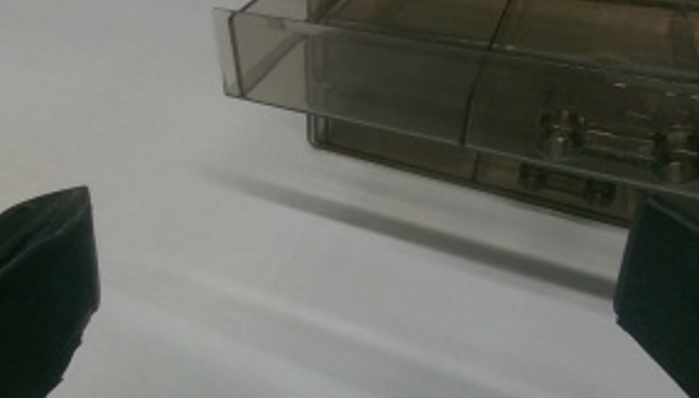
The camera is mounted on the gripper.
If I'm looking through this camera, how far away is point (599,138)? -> Approximately 0.132m.
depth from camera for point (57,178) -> 0.244m or so.
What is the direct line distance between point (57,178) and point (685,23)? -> 0.273m or so.
